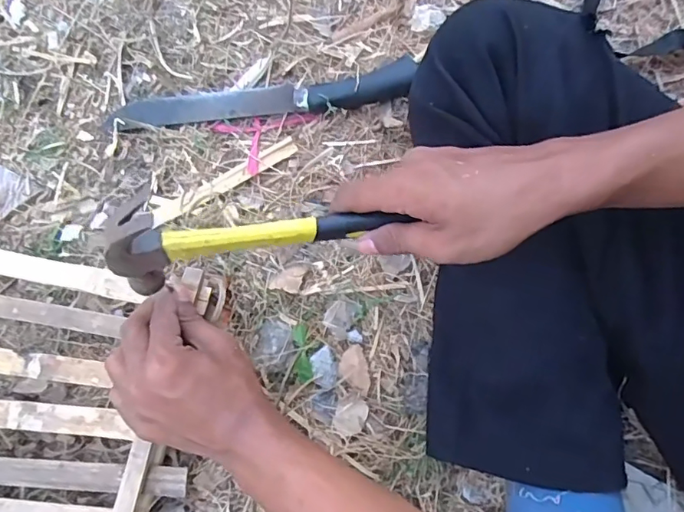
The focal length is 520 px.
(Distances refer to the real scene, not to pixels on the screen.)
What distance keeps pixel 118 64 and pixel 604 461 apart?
0.544 meters

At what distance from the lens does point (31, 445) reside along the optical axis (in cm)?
42.3

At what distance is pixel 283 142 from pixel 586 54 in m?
0.256

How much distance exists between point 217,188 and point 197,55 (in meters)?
0.146

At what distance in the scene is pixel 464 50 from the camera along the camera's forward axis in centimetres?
37.1

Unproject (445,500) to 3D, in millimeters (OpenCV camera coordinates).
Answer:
(82, 195, 414)

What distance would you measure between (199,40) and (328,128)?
0.532ft

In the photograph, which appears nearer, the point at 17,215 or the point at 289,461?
the point at 289,461

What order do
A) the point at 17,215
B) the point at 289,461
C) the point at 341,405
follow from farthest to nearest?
the point at 17,215
the point at 341,405
the point at 289,461

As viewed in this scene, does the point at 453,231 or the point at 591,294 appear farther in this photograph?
the point at 591,294

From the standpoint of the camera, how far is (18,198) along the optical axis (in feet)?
1.577

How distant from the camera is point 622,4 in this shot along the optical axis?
53.6 cm

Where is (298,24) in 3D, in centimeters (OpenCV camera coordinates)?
(-4.3, -22.9, 51.3)

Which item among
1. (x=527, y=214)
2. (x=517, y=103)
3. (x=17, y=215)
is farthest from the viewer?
(x=17, y=215)

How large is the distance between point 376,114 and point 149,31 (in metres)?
0.244

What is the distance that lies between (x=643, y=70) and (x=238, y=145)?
40.7 centimetres

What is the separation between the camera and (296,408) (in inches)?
16.54

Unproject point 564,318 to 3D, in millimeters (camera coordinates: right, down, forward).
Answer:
(158, 44, 367)

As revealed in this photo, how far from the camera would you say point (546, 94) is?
34.6cm

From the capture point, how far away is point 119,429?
38.3cm

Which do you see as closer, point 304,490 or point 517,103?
point 304,490

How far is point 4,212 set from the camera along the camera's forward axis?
47.9 centimetres

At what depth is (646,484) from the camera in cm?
40.5
